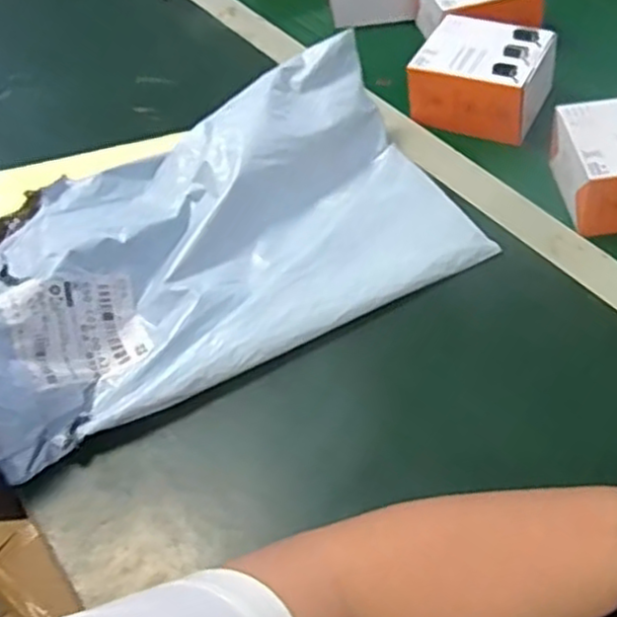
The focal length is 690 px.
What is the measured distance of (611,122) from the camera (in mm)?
536

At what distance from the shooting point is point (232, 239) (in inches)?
21.92

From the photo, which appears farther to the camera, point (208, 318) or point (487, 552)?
point (208, 318)

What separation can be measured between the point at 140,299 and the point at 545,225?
321 millimetres

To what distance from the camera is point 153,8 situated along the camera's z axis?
0.878 m

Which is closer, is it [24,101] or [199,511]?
[199,511]

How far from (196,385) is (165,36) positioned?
523 millimetres

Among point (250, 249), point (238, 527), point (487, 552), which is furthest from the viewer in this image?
point (250, 249)

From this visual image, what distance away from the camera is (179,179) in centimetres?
59.8

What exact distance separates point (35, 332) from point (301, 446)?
187 mm

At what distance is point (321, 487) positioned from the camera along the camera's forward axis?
1.432ft

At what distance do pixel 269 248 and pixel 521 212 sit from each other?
8.21 inches

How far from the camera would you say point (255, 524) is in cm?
43.5

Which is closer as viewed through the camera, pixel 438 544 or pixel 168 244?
pixel 438 544

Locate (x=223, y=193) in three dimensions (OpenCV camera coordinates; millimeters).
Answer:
(-59, -86, 557)

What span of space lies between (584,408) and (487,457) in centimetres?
7.8

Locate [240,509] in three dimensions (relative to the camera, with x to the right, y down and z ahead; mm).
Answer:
(-39, 126, 443)

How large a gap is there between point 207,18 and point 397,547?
0.702 metres

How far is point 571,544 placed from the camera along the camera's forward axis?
322 millimetres

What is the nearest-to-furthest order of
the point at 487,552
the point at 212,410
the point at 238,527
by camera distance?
1. the point at 487,552
2. the point at 238,527
3. the point at 212,410

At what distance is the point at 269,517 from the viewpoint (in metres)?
0.435

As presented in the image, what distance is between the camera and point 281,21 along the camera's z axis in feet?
3.202

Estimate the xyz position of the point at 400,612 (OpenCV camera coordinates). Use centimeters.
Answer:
(4.5, 14.5, 32.3)
